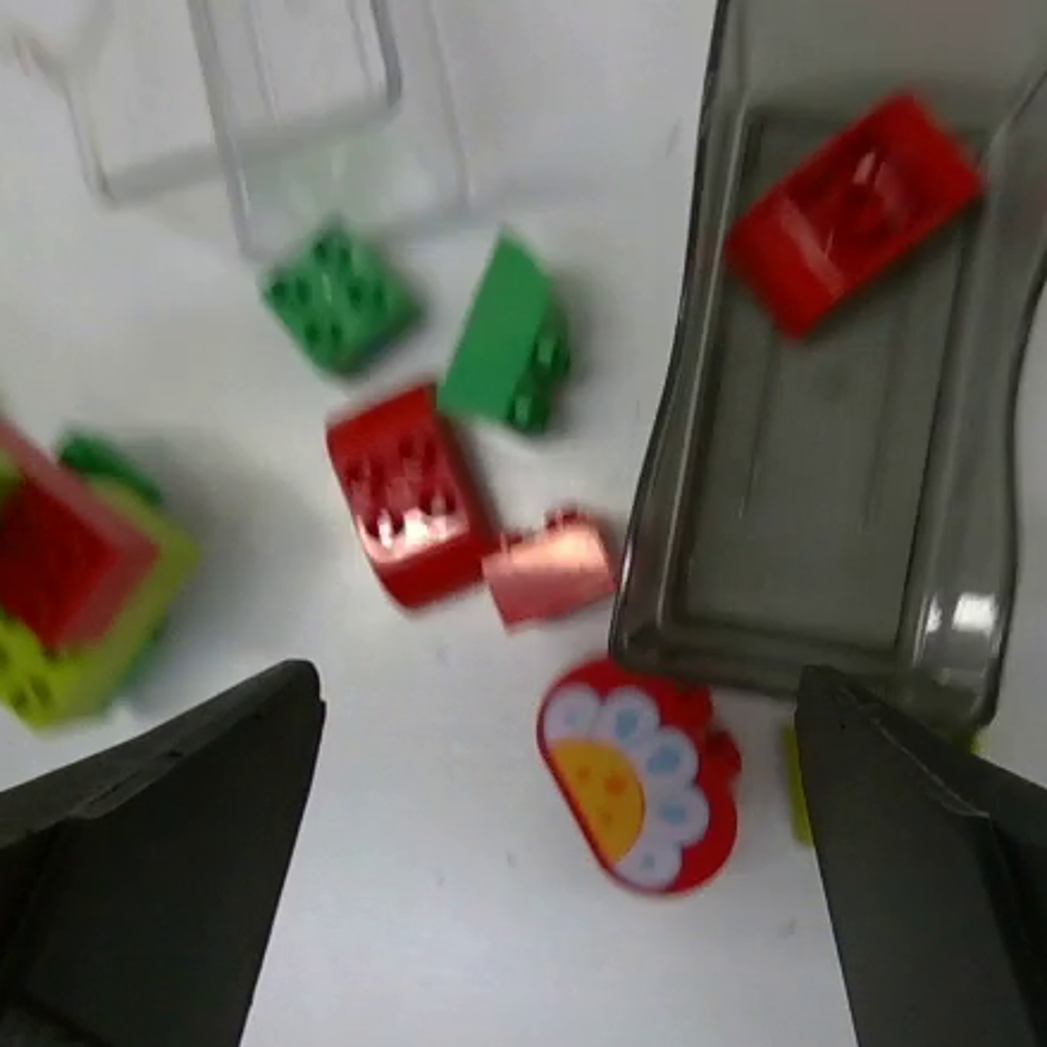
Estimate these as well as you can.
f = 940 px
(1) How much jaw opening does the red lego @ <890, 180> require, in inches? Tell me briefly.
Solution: Somewhere near 1.3 inches.
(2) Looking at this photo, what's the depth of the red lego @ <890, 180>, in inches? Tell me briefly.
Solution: Roughly 8.9 inches.
